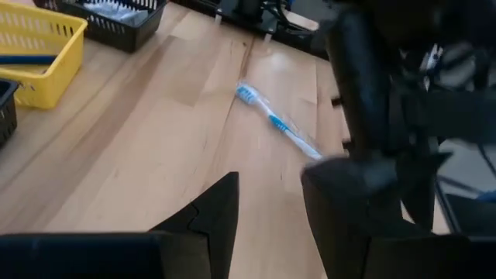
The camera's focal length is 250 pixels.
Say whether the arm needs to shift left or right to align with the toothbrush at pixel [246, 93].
Left

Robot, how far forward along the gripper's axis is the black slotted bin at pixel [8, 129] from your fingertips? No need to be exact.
12 cm

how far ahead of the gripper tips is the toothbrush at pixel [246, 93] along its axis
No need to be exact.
28 cm

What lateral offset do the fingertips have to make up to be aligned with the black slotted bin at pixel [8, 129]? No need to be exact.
23 cm to the left

